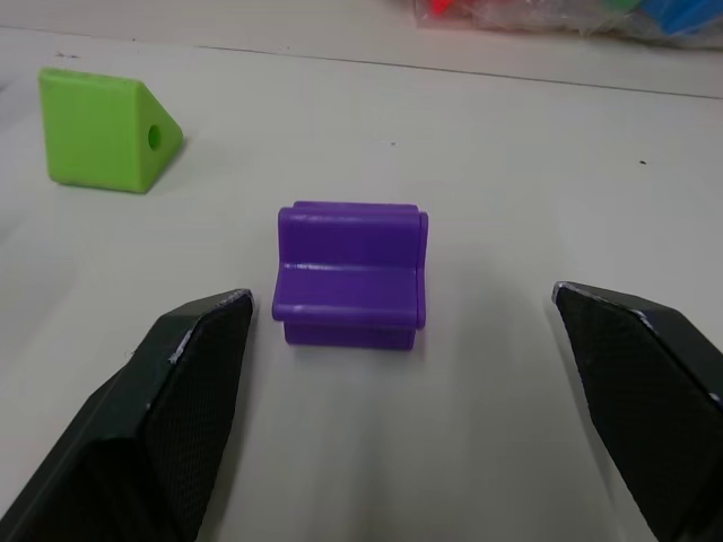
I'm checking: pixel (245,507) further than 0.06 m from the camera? Yep
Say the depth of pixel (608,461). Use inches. 3.4 in
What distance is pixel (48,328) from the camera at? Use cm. 10.2 cm
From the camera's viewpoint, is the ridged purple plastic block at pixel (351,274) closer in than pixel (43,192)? Yep
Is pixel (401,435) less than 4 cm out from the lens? Nope
